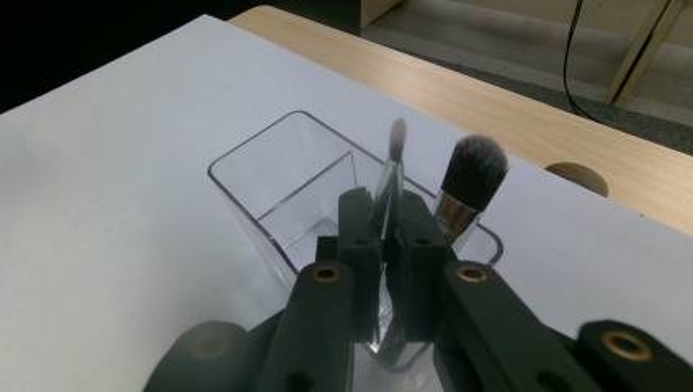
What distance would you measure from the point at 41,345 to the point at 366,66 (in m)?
0.397

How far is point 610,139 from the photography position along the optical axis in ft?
1.025

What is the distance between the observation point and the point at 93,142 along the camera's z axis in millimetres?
369

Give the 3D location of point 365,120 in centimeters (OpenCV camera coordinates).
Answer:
(1.8, -7.1, 33.7)

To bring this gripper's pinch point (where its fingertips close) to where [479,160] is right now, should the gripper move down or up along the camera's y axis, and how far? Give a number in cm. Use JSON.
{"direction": "up", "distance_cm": 1.8}

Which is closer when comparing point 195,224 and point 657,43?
point 195,224

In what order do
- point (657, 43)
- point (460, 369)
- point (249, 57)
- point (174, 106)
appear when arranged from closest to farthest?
point (460, 369), point (174, 106), point (249, 57), point (657, 43)

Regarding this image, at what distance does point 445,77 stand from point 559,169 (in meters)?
0.165

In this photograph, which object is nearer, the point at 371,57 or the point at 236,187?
the point at 236,187

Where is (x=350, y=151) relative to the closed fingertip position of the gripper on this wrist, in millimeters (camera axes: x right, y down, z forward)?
(-6, -28, 64)

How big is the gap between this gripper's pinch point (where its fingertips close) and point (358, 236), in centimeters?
3.0

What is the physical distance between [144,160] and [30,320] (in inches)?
6.10

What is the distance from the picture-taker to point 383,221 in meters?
0.090

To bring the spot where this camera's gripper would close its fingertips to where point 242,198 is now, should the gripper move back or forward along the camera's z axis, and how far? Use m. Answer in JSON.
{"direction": "forward", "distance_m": 0.083}

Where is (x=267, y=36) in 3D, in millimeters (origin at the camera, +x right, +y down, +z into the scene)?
(-114, -230, 514)

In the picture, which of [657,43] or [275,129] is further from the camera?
[657,43]

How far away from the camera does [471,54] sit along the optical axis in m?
1.514

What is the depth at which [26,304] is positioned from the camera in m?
0.256

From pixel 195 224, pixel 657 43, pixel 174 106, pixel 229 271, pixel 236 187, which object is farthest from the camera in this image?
pixel 657 43

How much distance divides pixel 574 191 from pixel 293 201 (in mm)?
212

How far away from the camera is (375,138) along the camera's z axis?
0.319 m

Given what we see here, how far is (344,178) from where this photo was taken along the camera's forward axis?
184mm

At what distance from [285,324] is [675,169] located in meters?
0.360

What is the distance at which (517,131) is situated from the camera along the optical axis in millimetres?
334

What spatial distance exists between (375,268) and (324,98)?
0.309 metres

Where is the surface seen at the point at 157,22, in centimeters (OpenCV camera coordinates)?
(-42.8, -39.4, 80.1)

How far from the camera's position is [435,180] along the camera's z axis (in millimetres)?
280
